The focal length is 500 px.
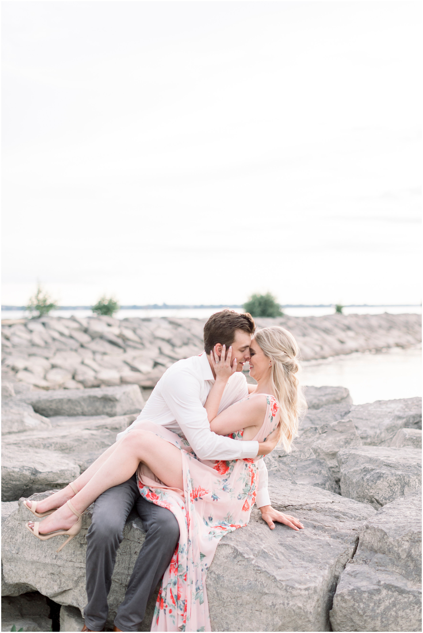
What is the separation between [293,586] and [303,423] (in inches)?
106

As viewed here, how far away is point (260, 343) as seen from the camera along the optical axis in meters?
2.74

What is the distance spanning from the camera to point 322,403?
583 centimetres

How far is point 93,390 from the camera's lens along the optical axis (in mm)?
6340

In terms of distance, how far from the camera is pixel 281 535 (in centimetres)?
254

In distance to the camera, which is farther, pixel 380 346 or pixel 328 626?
pixel 380 346

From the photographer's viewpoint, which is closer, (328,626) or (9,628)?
(328,626)

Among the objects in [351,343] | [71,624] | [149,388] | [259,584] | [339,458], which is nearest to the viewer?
[259,584]

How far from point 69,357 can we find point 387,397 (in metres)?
6.57

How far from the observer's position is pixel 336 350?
15.4 metres

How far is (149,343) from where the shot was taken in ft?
40.5

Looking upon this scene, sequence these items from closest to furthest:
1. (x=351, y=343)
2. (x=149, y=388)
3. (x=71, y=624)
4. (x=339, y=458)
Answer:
1. (x=71, y=624)
2. (x=339, y=458)
3. (x=149, y=388)
4. (x=351, y=343)

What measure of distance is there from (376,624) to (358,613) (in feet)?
0.30

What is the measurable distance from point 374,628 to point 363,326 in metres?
17.6

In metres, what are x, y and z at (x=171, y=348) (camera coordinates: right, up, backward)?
(-1.00, -0.80, -12.38)

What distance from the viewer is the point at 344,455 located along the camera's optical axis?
3.57 meters

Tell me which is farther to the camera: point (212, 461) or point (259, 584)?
point (212, 461)

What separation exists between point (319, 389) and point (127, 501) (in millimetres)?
4261

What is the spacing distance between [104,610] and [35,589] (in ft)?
3.25

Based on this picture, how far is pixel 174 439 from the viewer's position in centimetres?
268

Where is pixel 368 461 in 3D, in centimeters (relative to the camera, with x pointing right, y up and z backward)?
(103, -96, -329)

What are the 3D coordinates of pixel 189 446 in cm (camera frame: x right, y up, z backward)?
(-12, -72, -277)

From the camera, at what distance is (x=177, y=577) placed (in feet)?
7.41
